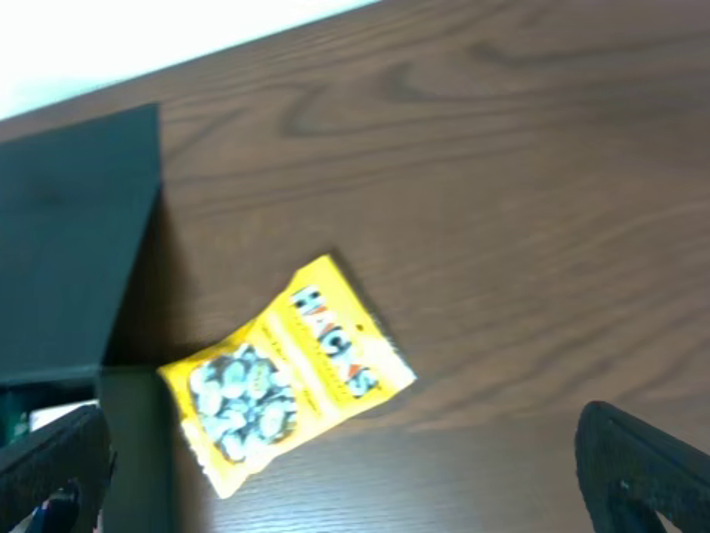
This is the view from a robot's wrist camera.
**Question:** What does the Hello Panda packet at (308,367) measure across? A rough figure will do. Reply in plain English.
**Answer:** My estimate is 4 inches.

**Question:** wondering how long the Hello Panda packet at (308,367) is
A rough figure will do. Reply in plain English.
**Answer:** I'd guess 7 inches.

